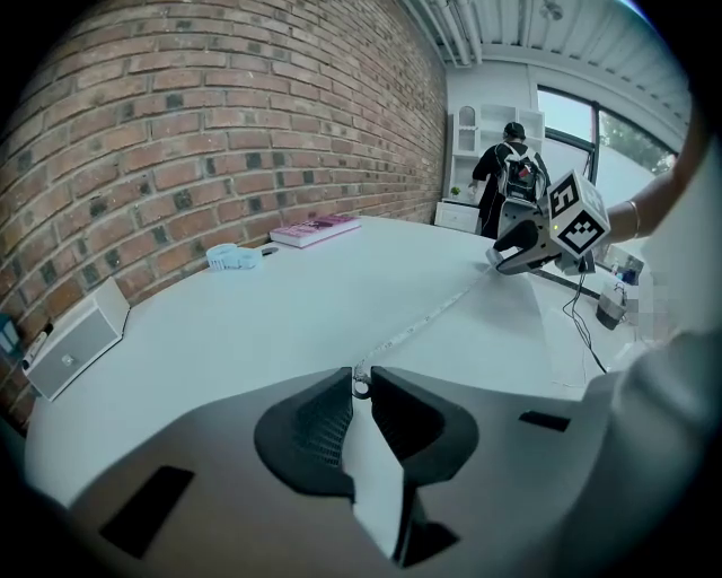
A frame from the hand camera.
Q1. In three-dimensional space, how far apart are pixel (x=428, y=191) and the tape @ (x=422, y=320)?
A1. 173.8 centimeters.

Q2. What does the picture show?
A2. Two grippers hold a thin pale strip stretched over a table, with a few items on it and a person in the background.

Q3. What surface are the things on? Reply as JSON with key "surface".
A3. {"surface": "white table"}

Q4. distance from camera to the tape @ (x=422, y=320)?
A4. 18.8 centimeters.

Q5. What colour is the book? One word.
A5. Pink

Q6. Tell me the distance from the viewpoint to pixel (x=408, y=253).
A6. 35.1 centimeters.

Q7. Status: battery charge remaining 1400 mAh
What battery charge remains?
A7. The remaining battery charge is 1400 mAh.

